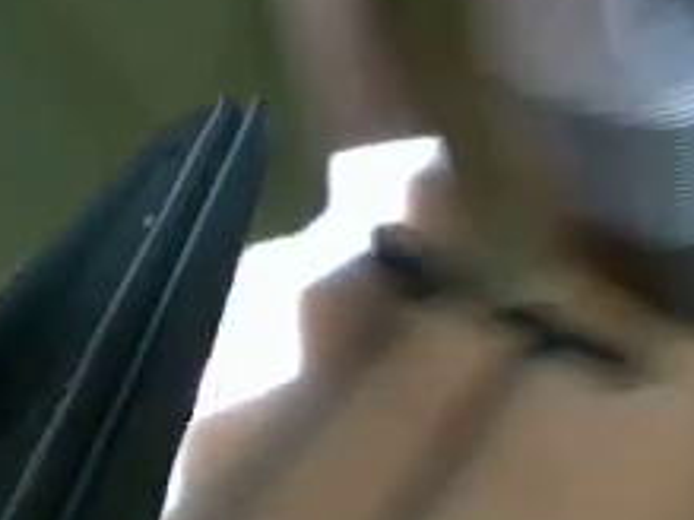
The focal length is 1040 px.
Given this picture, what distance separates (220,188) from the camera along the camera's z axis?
14.2 centimetres

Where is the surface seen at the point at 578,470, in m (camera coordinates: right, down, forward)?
(0.212, 0.192, 0.943)

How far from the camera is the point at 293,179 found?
67.8 centimetres

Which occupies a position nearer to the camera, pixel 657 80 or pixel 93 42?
pixel 93 42

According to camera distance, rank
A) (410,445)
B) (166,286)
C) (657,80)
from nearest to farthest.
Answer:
(166,286) < (657,80) < (410,445)

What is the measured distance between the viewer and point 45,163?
644 millimetres

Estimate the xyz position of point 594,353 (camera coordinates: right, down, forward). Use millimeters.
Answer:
(243, 92, 1002)

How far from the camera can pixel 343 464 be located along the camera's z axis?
100.6 cm

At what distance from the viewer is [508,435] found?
0.980 meters

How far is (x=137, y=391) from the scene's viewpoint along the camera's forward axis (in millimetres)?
119

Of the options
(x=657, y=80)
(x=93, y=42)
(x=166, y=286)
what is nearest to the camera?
(x=166, y=286)

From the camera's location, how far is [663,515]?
89.4 cm

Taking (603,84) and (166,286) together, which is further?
(603,84)

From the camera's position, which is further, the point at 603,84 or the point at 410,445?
the point at 410,445

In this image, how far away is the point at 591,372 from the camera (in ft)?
3.283

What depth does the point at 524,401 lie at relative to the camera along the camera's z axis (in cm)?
99.9

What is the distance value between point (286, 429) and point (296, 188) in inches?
16.38

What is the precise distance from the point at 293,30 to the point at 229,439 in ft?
1.821

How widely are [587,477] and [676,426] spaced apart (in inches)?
3.80

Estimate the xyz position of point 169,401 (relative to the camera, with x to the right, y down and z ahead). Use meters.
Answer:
(-0.020, 0.016, 0.128)

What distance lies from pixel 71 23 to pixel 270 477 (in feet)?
1.848

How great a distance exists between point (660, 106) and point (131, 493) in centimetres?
70.6

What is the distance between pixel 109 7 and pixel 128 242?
1.485ft
